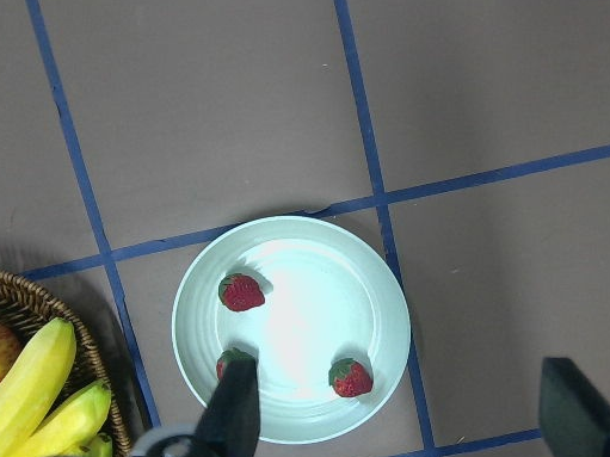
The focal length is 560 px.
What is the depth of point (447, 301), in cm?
47.8
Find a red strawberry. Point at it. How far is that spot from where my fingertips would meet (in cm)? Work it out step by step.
Where the fingertips would meet: at (399, 377), depth: about 15.9 cm
Red strawberry: at (351, 381), depth: about 46.1 cm
Forward = object depth - fingertip depth = 46.1 - 15.9 = 30.2 cm
Right of the fingertips: about -1.8 cm
Down from the fingertips: about 7.6 cm
Total distance = sqrt(forward^2 + right^2 + down^2) = sqrt(30.2^2 + (-1.8)^2 + 7.6^2) = 31.2 cm
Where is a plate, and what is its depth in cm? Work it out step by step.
Pixel: (334, 301)
Opposite edges: (189, 267), (394, 387)
Apparent size = sqrt((394 - 189)^2 + (387 - 267)^2) = 238 px
Actual size: about 19.6 cm
Distance from the camera = focal length * actual size / apparent size = 560 * 19.6 / 238 = 46.1 cm
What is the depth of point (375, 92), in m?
0.445
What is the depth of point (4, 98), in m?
0.446
